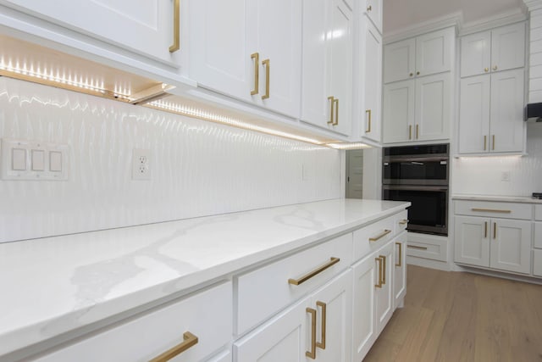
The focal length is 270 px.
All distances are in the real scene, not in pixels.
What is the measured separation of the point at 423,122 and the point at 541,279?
193cm

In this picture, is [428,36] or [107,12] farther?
[428,36]

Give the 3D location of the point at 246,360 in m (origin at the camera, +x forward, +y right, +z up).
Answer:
(0.64, -0.06, -0.43)

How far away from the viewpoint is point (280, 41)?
45.6 inches

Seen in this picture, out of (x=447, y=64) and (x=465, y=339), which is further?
(x=447, y=64)

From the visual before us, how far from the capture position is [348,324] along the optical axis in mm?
1181

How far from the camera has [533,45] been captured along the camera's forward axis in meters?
2.67

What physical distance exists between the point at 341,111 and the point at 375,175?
202 cm

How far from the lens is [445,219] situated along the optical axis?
9.84 feet

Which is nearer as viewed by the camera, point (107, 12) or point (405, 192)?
point (107, 12)

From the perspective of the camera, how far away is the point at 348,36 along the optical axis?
173 centimetres

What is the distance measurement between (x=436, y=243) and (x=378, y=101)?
1948 mm

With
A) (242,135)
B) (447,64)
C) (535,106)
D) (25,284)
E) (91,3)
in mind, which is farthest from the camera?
(447,64)

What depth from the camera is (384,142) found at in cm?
341

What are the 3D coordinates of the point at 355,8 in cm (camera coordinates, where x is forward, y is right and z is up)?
(182, 56, 116)

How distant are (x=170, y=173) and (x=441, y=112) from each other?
312 cm

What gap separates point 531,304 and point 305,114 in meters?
2.58

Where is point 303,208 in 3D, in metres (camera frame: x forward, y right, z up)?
(1.56, 0.19, -0.16)

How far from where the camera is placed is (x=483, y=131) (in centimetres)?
301

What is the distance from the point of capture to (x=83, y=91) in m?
0.84

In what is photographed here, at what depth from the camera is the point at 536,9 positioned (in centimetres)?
263

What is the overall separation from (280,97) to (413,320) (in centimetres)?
190

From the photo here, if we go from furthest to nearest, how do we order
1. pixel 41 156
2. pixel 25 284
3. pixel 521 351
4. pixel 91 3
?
pixel 521 351, pixel 41 156, pixel 91 3, pixel 25 284
